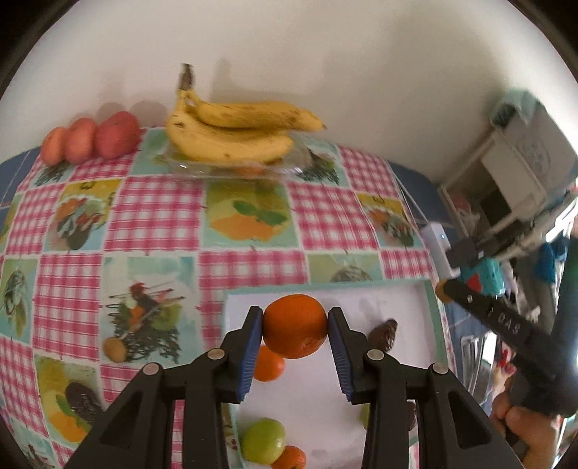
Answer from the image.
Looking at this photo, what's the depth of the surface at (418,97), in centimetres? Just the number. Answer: 31.4
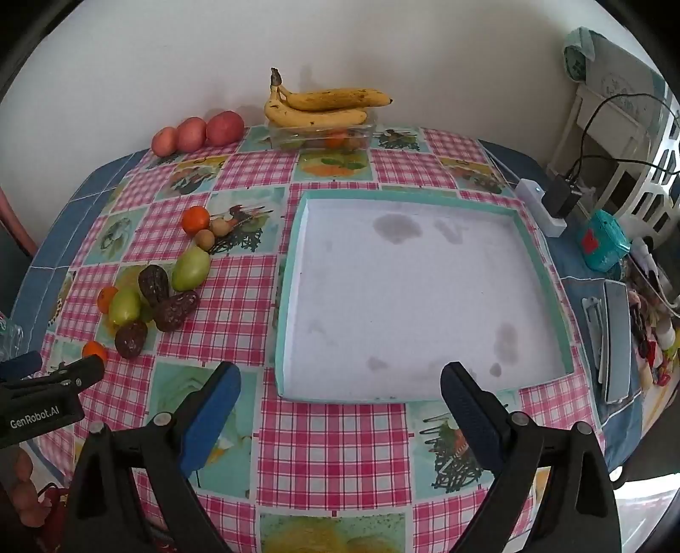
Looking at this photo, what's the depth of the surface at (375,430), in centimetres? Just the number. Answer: 19.0
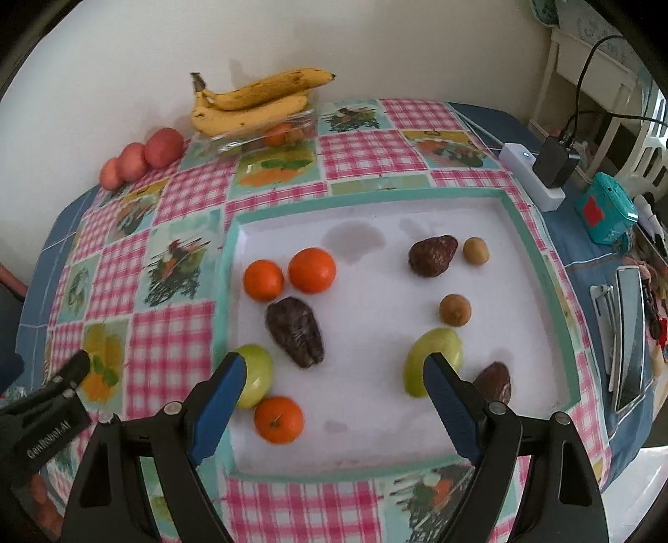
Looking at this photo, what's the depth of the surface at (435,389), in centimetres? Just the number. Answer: 9.3
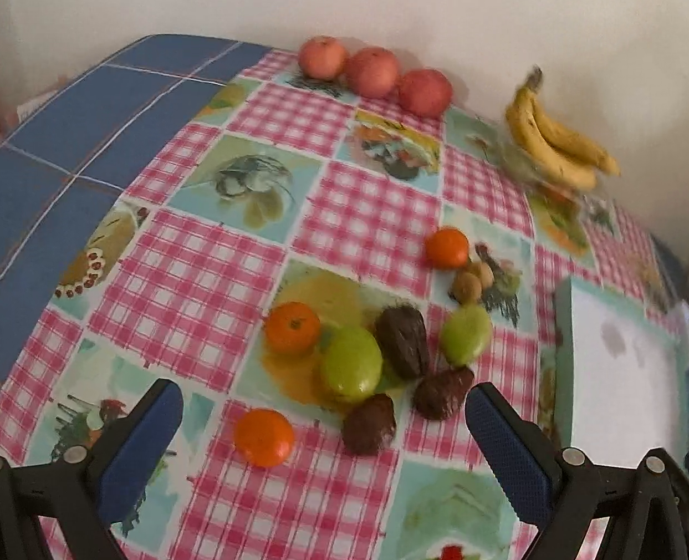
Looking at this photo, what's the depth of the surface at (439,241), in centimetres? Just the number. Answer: 28.2
